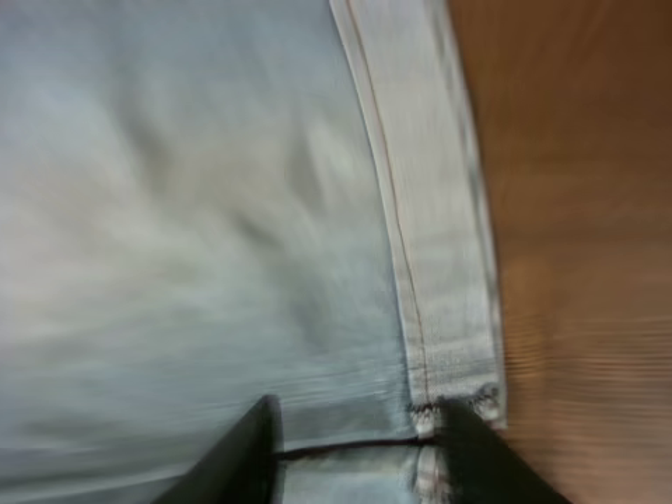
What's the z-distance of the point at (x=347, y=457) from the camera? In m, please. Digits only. 0.186
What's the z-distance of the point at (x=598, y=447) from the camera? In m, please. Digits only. 0.161
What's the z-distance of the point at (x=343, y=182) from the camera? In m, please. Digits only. 0.179
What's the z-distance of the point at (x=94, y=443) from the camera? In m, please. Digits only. 0.215
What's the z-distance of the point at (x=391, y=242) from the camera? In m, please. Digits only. 0.176
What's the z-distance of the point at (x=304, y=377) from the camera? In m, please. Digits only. 0.188
